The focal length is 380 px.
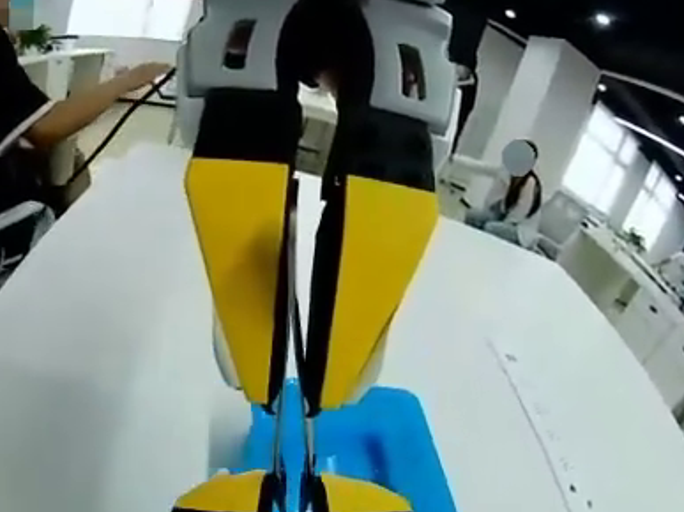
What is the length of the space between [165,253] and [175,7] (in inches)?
171.66

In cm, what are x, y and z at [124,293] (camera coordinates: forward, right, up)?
(30.6, -20.2, -3.1)

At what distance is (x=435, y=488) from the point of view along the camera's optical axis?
20.3 cm

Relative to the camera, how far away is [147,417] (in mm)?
215

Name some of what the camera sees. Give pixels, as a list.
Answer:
- tweezers [308, 435]

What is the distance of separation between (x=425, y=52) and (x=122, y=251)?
371 millimetres

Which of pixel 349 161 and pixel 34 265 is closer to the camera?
pixel 349 161

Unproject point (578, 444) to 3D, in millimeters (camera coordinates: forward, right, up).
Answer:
(357, 308, -219)

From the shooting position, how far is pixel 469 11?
1.480 metres

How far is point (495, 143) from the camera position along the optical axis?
386.1cm

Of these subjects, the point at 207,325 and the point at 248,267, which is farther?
the point at 207,325

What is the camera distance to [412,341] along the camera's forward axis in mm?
410

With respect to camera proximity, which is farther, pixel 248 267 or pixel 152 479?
pixel 152 479

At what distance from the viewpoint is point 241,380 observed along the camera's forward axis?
63 mm

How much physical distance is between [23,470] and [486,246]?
90.3cm

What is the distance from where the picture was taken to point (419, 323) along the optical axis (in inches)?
17.52

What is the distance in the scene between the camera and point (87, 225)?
0.375m

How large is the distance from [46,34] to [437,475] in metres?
4.076
